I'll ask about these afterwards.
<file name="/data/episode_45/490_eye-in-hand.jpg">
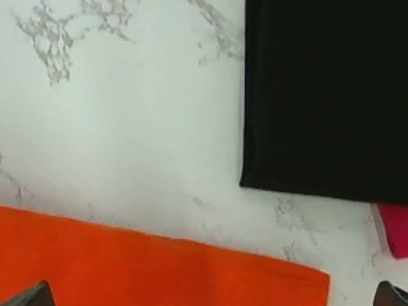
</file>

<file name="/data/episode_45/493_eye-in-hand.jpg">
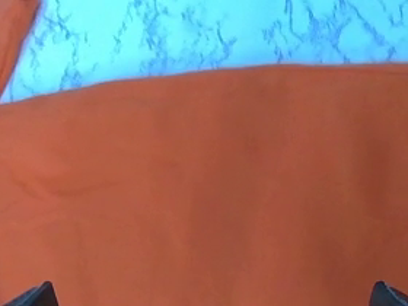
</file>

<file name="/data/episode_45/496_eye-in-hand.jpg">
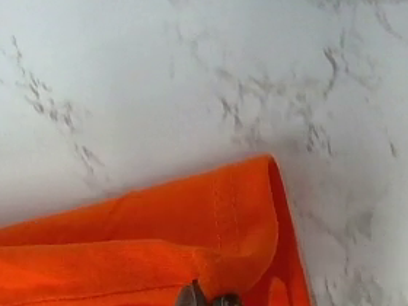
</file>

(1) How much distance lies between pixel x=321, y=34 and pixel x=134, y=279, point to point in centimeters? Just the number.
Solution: 9.5
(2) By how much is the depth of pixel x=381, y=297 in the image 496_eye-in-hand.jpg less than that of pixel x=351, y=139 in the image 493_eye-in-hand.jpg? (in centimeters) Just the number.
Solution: 3.6
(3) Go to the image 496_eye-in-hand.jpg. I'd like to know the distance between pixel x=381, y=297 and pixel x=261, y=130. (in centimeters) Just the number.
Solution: 6.7
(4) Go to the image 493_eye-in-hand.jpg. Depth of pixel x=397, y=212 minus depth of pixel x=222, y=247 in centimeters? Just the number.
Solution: -3.2
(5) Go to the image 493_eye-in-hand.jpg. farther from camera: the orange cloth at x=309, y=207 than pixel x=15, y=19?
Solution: no
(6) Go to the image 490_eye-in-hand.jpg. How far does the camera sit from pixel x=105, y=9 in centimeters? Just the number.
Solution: 36.0
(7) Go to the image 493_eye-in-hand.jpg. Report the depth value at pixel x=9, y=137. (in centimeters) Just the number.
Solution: 31.2
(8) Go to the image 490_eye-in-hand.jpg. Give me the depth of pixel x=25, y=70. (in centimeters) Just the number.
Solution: 33.2
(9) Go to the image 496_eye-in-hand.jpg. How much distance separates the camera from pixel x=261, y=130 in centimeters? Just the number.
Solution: 18.7
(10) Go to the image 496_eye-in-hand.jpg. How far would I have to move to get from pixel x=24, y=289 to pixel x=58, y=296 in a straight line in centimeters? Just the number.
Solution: 1.3
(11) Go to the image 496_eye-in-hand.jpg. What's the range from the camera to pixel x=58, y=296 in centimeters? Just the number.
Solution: 17.8
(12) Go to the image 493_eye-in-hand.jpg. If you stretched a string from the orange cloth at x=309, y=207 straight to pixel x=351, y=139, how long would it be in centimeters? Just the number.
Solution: 3.0
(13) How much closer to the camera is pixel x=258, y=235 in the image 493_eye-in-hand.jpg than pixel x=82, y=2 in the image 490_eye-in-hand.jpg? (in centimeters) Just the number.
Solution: 13.4
